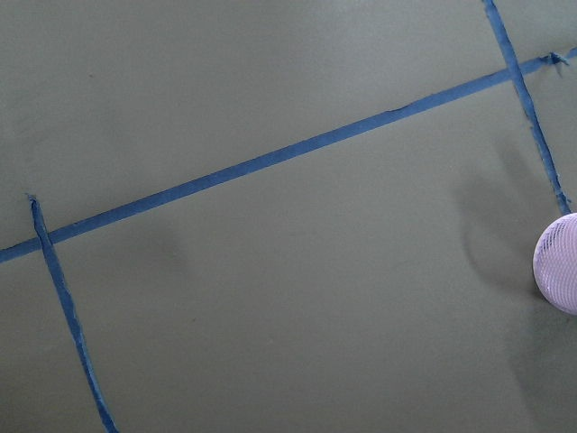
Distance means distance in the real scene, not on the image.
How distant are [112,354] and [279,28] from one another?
0.292 meters

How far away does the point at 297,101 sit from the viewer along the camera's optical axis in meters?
0.338

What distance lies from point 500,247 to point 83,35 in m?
0.376

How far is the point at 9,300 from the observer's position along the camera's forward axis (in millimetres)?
329

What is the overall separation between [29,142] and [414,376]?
35.8cm

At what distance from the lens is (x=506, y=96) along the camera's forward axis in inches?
13.45

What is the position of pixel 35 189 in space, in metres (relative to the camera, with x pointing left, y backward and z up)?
(0.201, -0.331, 0.023)

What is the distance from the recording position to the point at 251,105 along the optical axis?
1.106 ft

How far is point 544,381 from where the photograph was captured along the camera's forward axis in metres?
0.337

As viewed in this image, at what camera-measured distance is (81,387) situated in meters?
0.328

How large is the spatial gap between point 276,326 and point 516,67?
287 millimetres

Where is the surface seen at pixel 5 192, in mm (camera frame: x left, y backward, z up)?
(224, -331, 21)

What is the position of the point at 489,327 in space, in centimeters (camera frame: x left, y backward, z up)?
(-16.1, -33.7, -8.7)

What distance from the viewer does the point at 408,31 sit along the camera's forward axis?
341 mm

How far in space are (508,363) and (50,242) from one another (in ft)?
1.242

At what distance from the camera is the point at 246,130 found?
33.6 centimetres

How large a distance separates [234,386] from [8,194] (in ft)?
0.771

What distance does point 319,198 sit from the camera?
0.336m
